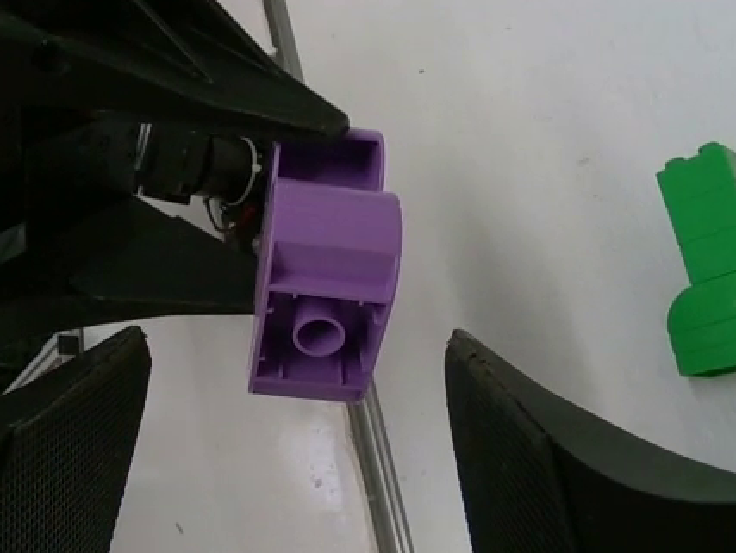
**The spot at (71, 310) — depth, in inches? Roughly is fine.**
8 inches

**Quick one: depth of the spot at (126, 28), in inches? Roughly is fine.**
8 inches

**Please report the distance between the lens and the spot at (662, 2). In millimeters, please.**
373 millimeters

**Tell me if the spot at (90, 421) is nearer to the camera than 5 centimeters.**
no

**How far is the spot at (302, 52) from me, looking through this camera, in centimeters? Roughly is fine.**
62 centimeters

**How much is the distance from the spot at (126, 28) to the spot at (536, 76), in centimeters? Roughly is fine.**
30 centimeters

